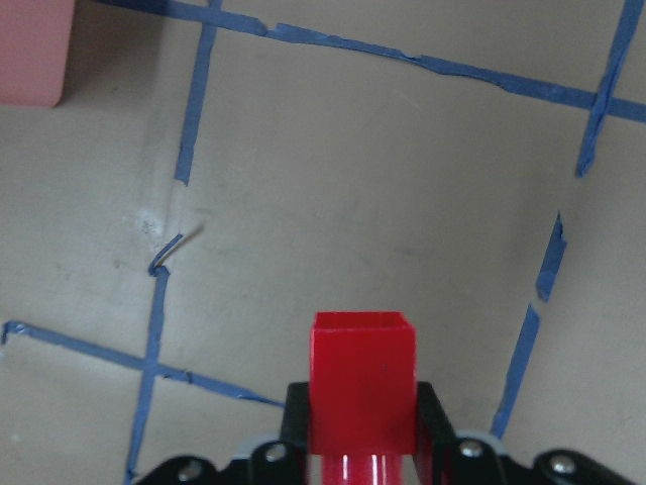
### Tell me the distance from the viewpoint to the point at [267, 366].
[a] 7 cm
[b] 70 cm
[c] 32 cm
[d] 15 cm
[c] 32 cm

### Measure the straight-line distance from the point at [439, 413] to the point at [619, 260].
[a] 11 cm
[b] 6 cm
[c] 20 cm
[c] 20 cm

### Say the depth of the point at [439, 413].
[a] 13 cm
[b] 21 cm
[a] 13 cm

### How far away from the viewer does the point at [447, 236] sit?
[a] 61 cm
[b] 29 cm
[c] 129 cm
[b] 29 cm

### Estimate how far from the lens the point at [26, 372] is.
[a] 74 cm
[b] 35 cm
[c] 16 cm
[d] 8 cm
[b] 35 cm

